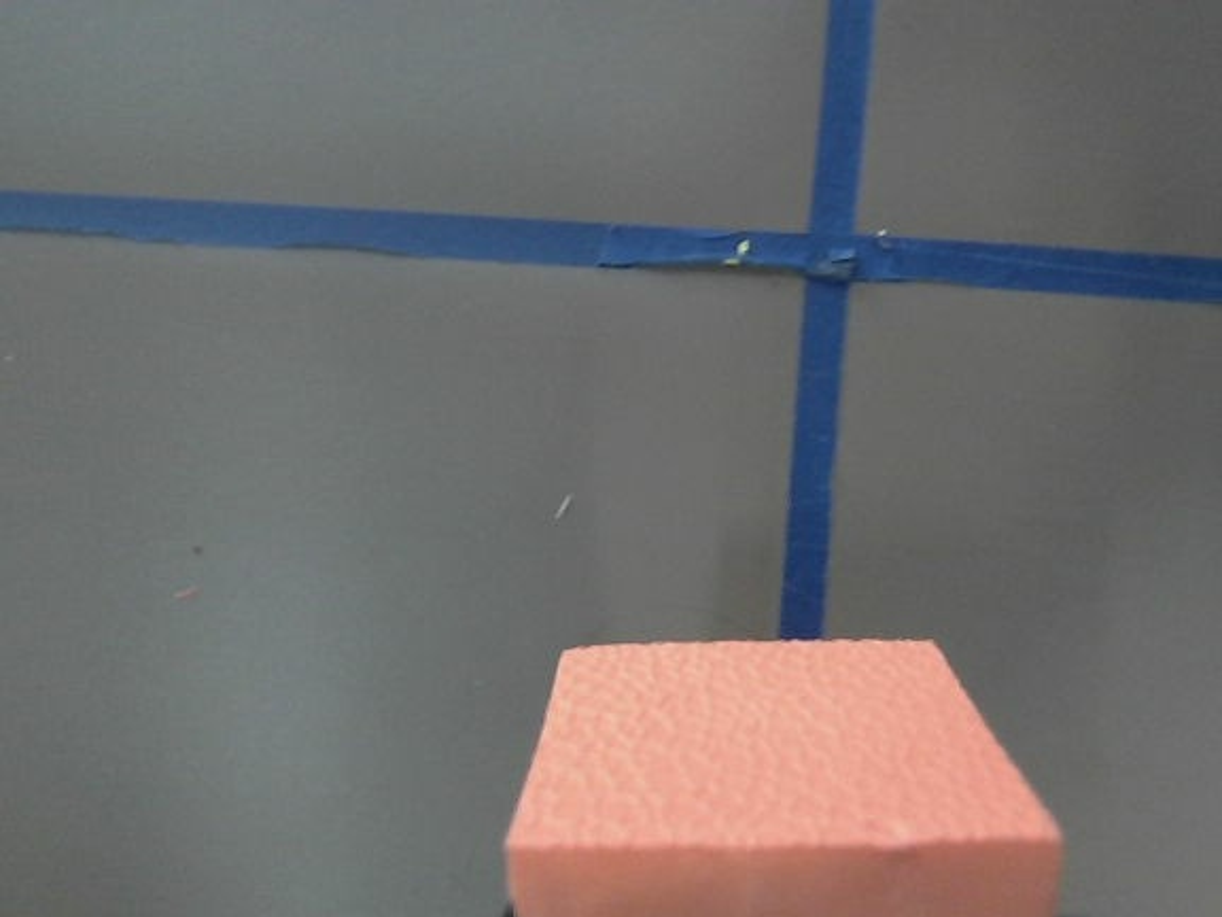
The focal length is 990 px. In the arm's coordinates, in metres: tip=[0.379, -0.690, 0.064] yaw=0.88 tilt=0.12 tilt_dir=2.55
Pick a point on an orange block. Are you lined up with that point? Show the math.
Orange block: pixel (766, 828)
Spot straight below the gripper: (742, 770)
Error right in the image: about -0.001 m
Error up in the image: about 0.023 m (measured in the arm's xy plane; from this camera angle, the point appears below the landing spot)
Image right, in the arm's axes = (cos(yaw), sin(yaw)) = (cos(0.88), sin(0.88)) = (0.637, 0.771)
Image up, in the arm's axes = (-sin(yaw), cos(yaw)) = (-0.771, 0.637)
Move = error right * image right + error up * image up = -0.001 * (0.637, 0.771) + 0.023 * (-0.771, 0.637) = (-0.018, 0.014) m
Target = tip + move = (0.379, -0.690) + (-0.018, 0.014) = (0.361, -0.676) m
Distance to move = sqrt((-0.018)^2 + 0.014^2) = 0.023 m
Lined up (within 0.02 m)? 0.023 >= 0.02, so no
